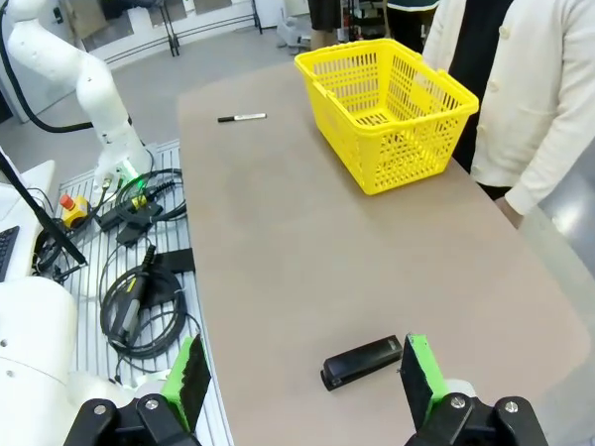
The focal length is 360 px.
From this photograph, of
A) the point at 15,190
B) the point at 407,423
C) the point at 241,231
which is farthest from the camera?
the point at 15,190

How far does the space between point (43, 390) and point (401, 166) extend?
2.150 ft

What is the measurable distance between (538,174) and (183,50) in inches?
171.26

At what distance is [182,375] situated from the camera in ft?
0.355

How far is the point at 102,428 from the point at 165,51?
4876mm

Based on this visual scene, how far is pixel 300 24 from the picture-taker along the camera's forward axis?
11.958 feet

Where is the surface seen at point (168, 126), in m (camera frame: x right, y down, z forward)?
(-1.056, -0.792, 2.745)

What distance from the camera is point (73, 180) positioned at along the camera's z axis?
1.107 metres

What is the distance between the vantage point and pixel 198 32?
13.299 ft

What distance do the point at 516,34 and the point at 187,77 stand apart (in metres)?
3.385

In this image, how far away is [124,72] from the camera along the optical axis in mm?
3836

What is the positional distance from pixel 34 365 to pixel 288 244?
46.4 centimetres

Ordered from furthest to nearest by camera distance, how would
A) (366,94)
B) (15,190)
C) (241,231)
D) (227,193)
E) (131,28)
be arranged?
1. (131,28)
2. (15,190)
3. (366,94)
4. (227,193)
5. (241,231)

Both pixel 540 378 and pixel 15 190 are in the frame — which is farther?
pixel 15 190

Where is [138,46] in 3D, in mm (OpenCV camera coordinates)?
(-2014, -2249, 3876)

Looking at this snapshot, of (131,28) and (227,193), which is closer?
(227,193)

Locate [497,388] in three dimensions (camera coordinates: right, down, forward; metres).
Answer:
(0.293, 0.241, 0.432)

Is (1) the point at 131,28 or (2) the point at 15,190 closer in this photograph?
(2) the point at 15,190

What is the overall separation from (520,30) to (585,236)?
1.686m

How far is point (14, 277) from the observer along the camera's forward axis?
783 millimetres

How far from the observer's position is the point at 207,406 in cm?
60.3

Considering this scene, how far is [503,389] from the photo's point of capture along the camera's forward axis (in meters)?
0.429

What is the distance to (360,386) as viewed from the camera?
18.56 inches
